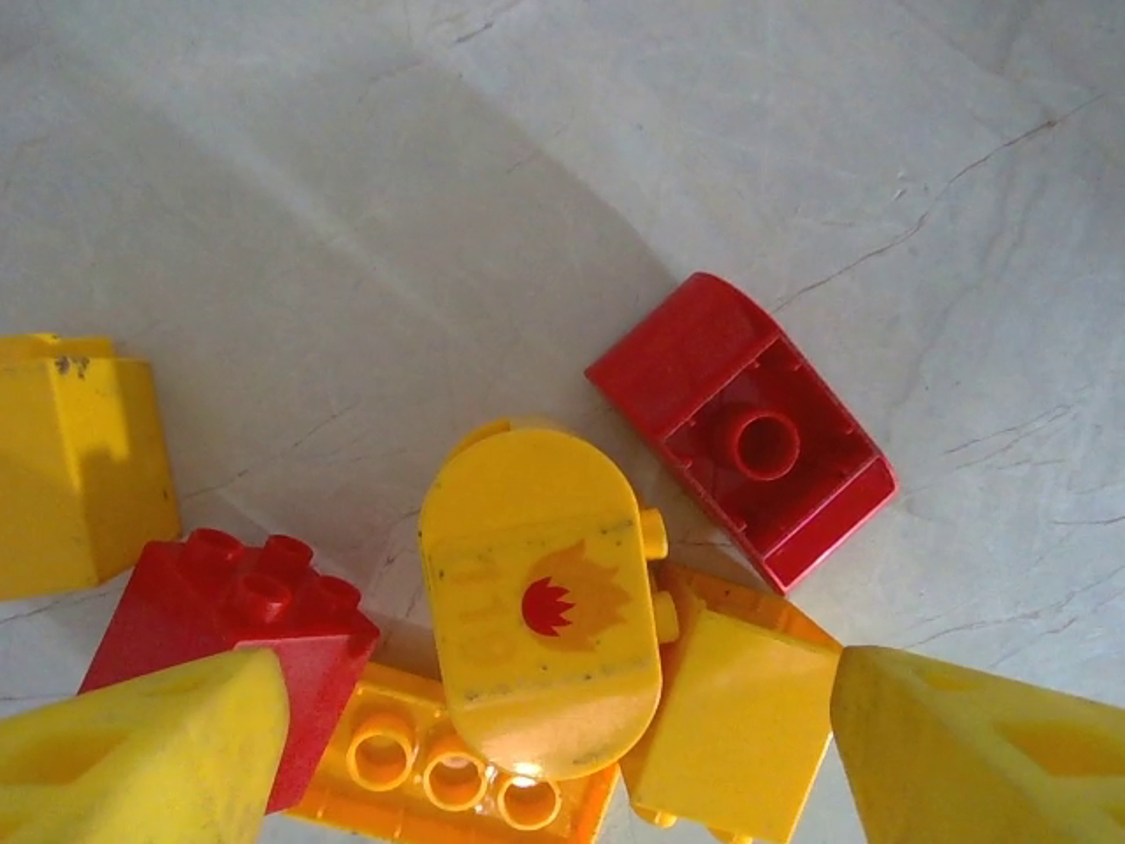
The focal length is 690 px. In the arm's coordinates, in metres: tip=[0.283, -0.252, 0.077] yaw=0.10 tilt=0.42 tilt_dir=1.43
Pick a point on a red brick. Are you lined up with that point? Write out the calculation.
Red brick: at (231, 607)
Going straight down, the gripper lands at: (541, 622)
Gap right in the image: about -0.050 m
Gap up in the image: about 0.006 m
Image right, in the arm's axes = (cos(yaw), sin(yaw)) = (cos(0.10), sin(0.10)) = (0.995, 0.100)
Image up, in the arm's axes = (-sin(yaw), cos(yaw)) = (-0.100, 0.995)
Move = gap right * image right + gap up * image up = -0.050 * (0.995, 0.100) + 0.006 * (-0.100, 0.995) = (-0.050, 0.001) m
Target = tip + move = (0.283, -0.252) + (-0.050, 0.001) = (0.233, -0.251) m
Length of the move = sqrt((-0.050)^2 + 0.001^2) = 0.050 m
Lined up (within 0.02 m)? 0.050 >= 0.02, so no
